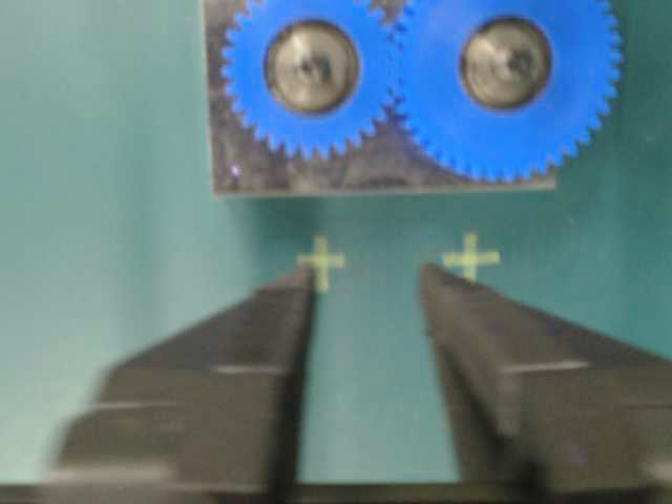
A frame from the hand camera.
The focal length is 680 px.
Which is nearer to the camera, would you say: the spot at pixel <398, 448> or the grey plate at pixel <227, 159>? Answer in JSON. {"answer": "grey plate at pixel <227, 159>"}
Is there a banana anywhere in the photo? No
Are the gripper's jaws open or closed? Open
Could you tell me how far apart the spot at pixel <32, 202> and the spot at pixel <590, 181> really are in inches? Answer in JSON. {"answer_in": 10.3}
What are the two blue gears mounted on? A silver-grey metal plate
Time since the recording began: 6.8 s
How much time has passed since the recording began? 6.8 s
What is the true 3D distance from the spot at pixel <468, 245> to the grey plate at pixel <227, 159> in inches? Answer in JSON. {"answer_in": 4.8}
